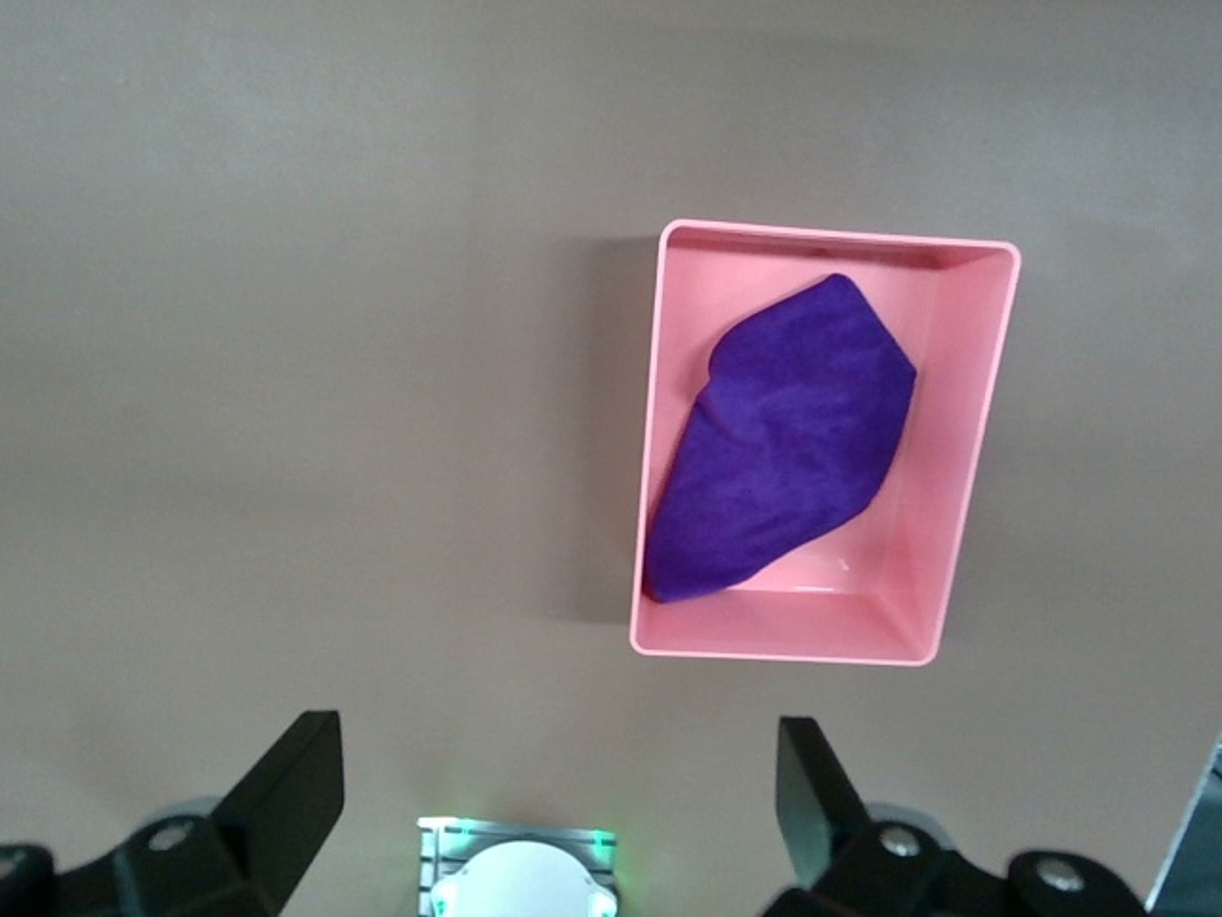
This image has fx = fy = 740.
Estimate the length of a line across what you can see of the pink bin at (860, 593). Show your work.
True span ≈ 25.2 cm
Edges: (647, 434), (976, 459)
Span in the image = √((976 - 647)² + (459 - 434)²) = 330 px
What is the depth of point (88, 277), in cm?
57.6
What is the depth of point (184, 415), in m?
0.61
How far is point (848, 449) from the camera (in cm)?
61.2
